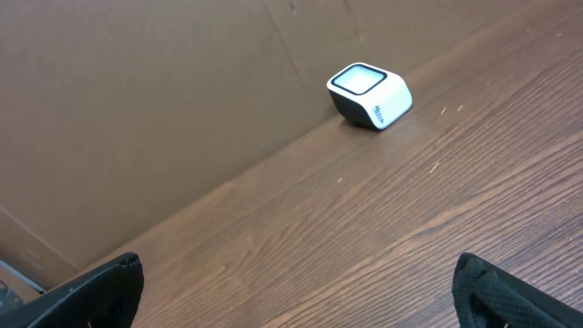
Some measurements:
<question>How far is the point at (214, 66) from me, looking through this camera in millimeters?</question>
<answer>It's roughly 553 millimetres from the lens.</answer>
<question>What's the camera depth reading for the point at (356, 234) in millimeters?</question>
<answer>Maybe 337 millimetres.</answer>
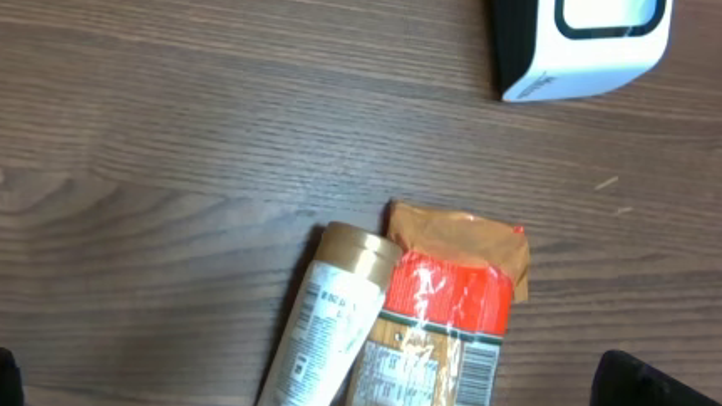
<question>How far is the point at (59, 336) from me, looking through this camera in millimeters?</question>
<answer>It's roughly 302 millimetres from the lens.</answer>
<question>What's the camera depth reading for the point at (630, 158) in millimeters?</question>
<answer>Maybe 411 millimetres.</answer>
